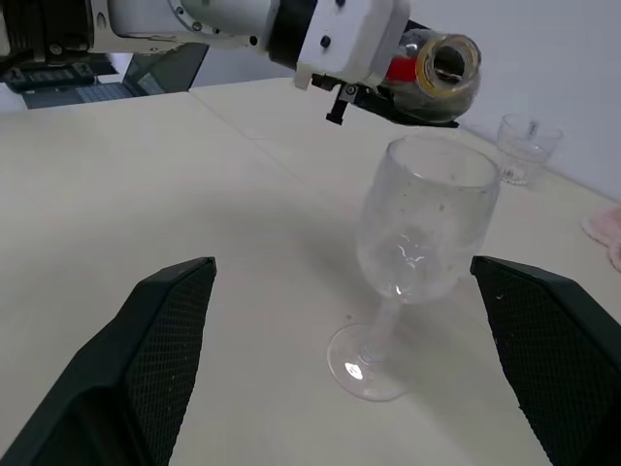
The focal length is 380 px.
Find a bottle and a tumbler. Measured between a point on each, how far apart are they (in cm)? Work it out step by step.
Bottle: at (442, 72), depth ≈ 20.4 cm
Tumbler: at (526, 146), depth ≈ 55.9 cm
Difference in the image plane ≈ 25.4 cm
Depth difference = 55.9 − 20.4 = 35.5 cm
Total distance = √(difference in the image plane² + depth difference²) = √(25.4² + 35.5²) = 43.7 cm
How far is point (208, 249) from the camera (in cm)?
37.6
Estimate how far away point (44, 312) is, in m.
0.30
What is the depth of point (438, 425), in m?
0.27
